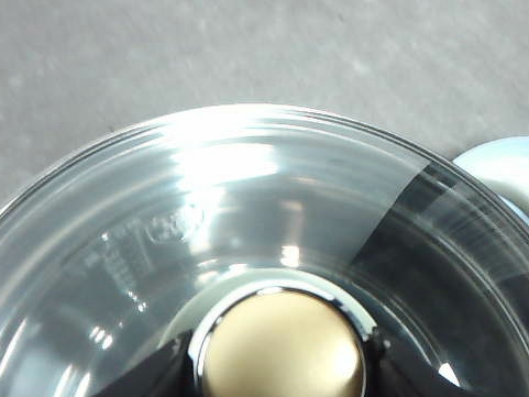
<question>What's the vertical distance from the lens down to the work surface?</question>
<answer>About 312 millimeters.</answer>
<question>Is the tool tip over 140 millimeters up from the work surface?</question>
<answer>Yes.</answer>
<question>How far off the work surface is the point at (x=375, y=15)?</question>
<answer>About 0 millimeters.</answer>
